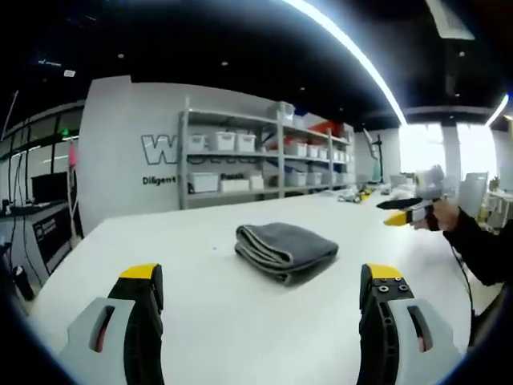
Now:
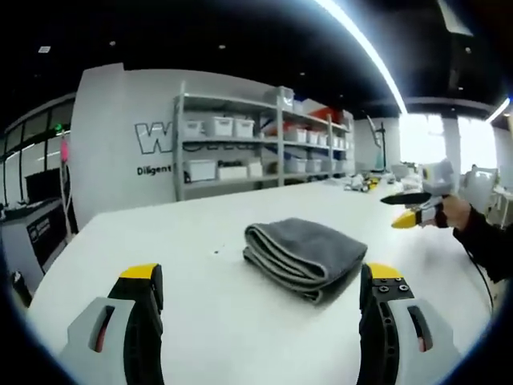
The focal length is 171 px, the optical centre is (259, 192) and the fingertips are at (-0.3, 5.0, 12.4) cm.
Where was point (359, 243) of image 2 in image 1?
[330, 242]
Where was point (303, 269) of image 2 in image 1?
[276, 257]
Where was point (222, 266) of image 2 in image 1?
[217, 260]
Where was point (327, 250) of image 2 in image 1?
[297, 244]
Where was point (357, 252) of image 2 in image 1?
[327, 248]
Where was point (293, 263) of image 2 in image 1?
[269, 252]
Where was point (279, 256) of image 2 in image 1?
[260, 248]
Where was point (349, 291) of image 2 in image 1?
[319, 279]
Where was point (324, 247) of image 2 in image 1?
[296, 242]
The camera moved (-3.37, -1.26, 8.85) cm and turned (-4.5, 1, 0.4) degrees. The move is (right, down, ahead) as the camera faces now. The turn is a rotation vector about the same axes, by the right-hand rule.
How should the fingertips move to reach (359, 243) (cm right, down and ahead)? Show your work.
Same point in image 1: (330, 242)
Lens distortion: too large to triangulate
Depth by eye: about 27.1 cm
Right of the camera: about 18.9 cm
Down from the camera: about 9.6 cm
From the fingertips = (right, down, depth) - fingertips = (18.9, 9.6, 27.1) - (-0.3, 5.0, 12.4) = (19.2, 4.6, 14.7) cm
Between the fingers? no
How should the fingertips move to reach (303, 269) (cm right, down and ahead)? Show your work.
Same point in image 1: (276, 257)
Lens distortion: too large to triangulate
Depth by eye: about 20.7 cm
Right of the camera: about 5.9 cm
Down from the camera: about 10.4 cm
From the fingertips = (right, down, depth) - fingertips = (5.9, 10.4, 20.7) - (-0.3, 5.0, 12.4) = (6.2, 5.4, 8.3) cm
Between the fingers? no
